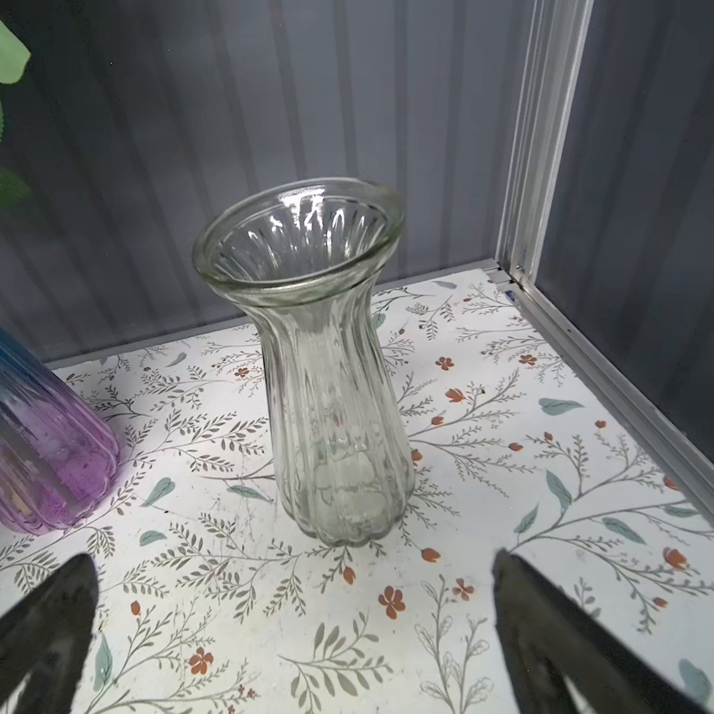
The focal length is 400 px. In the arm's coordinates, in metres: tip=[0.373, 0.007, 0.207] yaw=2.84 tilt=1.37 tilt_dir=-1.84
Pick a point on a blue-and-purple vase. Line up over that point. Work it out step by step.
Blue-and-purple vase: pixel (37, 457)
Where the gripper would land: below the image
Gap right in the image ≈ -0.216 m
Gap up in the image ≈ 0.150 m
Image right, in the arm's axes = (cos(yaw), sin(yaw)) = (cos(2.84), sin(2.84)) = (-0.955, 0.297)
Image up, in the arm's axes = (-sin(yaw), cos(yaw)) = (-0.297, -0.955)
Move = gap right × image right + gap up × image up = -0.216 × (-0.955, 0.297) + 0.150 × (-0.297, -0.955) = (0.162, -0.207) m
Goal = tip + move = (0.373, 0.007) + (0.162, -0.207) = (0.535, -0.200) m
Length of the move = √(0.162² + (-0.207)²) = 0.263 m
Lined up to begin with (within 0.02 m)? 0.263 ≥ 0.02, so no
